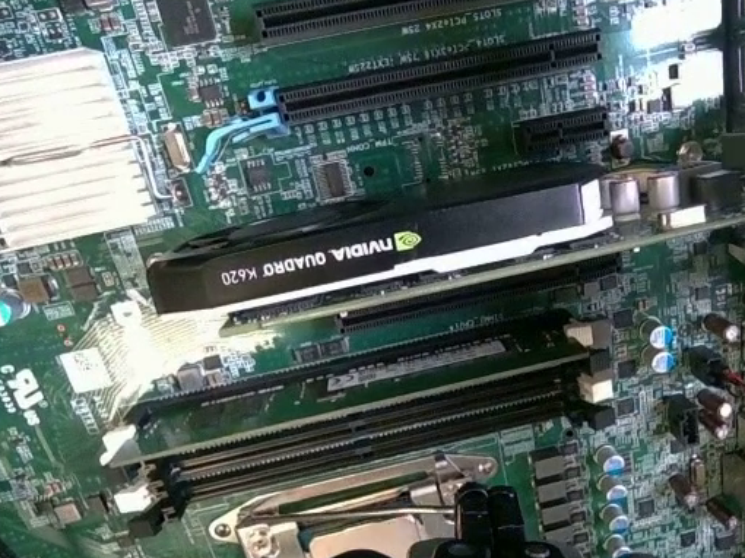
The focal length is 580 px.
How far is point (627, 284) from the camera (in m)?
0.19
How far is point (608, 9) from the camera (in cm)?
16.3
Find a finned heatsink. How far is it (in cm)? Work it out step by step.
Location: (57, 168)
Endpoints: (29, 59), (69, 239)
Span in the image = √((69 − 29)² + (239 − 59)²) = 184 px
True span ≈ 4.4 cm
Depth = focal length × true span / span in the image = 580 × 4.4 / 184 = 13.9 cm
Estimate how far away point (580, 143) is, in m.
0.17
